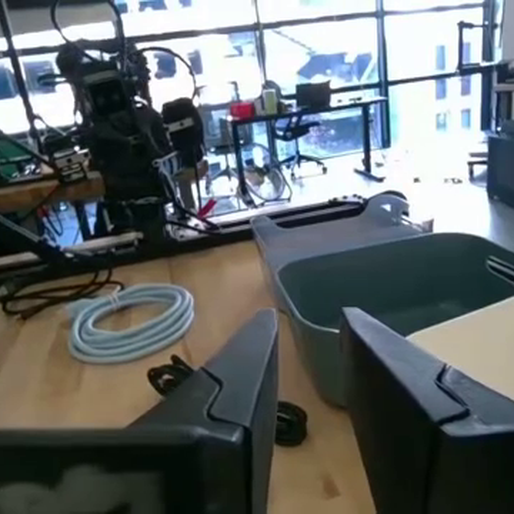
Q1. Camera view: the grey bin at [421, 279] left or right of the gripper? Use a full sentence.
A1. Measured against the claw, the grey bin at [421, 279] lies right.

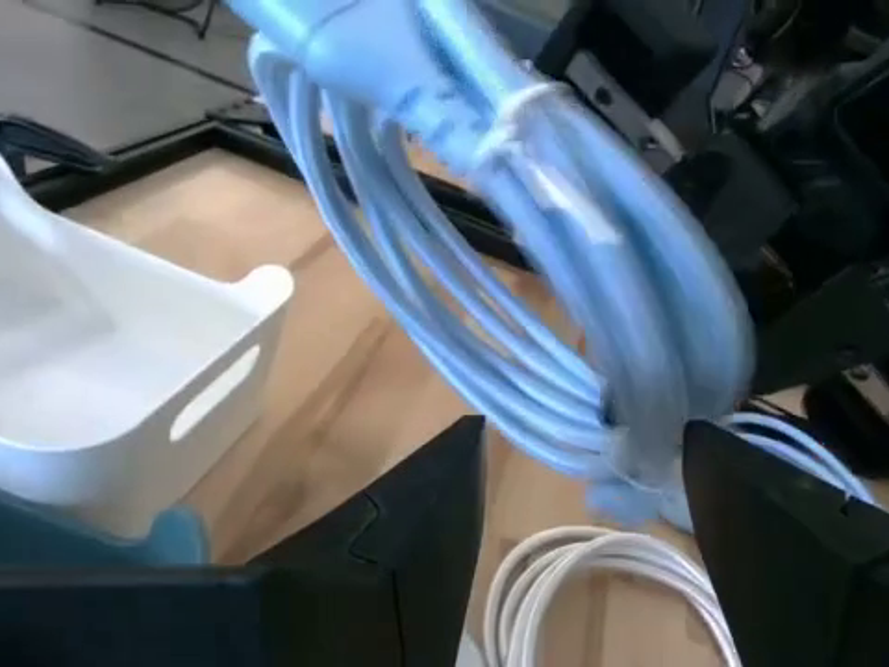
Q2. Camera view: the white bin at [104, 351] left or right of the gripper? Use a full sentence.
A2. Measured against the claw, the white bin at [104, 351] lies left.

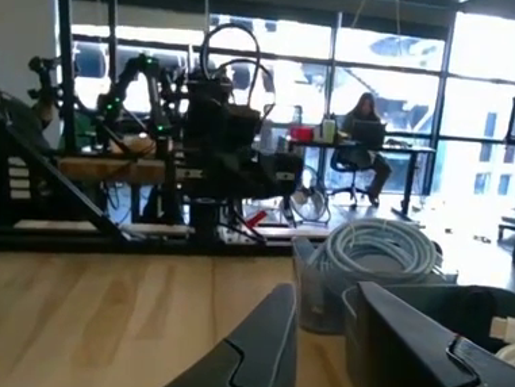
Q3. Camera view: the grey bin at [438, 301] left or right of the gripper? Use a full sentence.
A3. Measured against the claw, the grey bin at [438, 301] lies right.

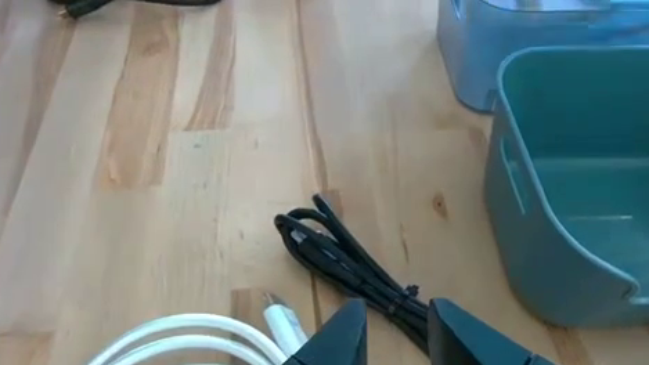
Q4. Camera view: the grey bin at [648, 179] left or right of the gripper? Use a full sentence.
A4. Measured against the claw, the grey bin at [648, 179] lies right.

